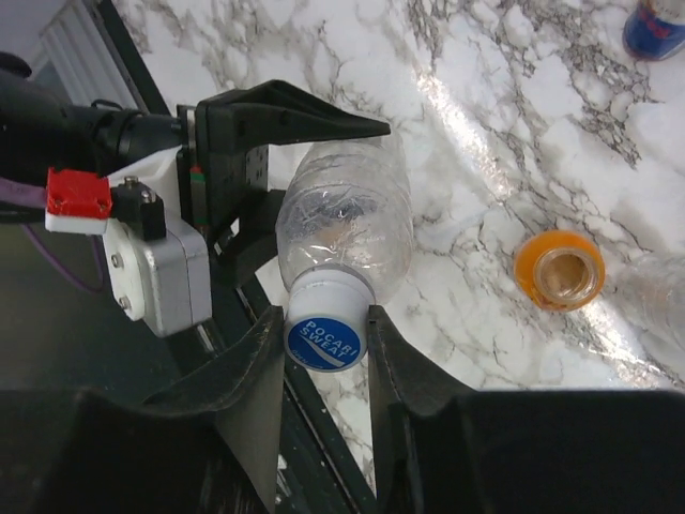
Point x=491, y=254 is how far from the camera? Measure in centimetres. Point x=491, y=254 sits about 40.3 centimetres away.
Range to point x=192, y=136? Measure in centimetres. It's about 19.4 centimetres away.
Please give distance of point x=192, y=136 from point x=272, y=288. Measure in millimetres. Looks like 308 millimetres.
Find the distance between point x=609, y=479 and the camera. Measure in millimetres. Estimated at 30 millimetres.
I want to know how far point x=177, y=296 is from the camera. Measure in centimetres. Around 16.4 centimetres.
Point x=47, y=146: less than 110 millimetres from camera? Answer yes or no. no
